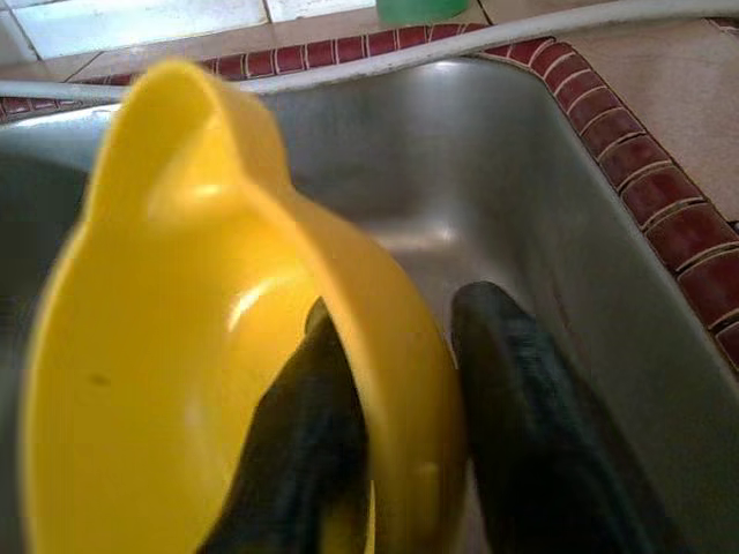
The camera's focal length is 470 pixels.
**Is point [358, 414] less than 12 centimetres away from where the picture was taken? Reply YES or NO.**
YES

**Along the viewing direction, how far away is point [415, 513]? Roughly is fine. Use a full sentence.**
In camera coordinates, point [415, 513] has a depth of 6 centimetres.

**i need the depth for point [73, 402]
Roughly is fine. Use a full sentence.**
The estimated depth of point [73, 402] from the camera is 13 centimetres.

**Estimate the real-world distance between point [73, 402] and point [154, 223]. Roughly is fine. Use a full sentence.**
The direct distance between point [73, 402] and point [154, 223] works out to 5 centimetres.

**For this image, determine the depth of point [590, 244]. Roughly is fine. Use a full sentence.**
Point [590, 244] has a depth from the camera of 19 centimetres.

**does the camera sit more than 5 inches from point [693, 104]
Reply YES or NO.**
YES

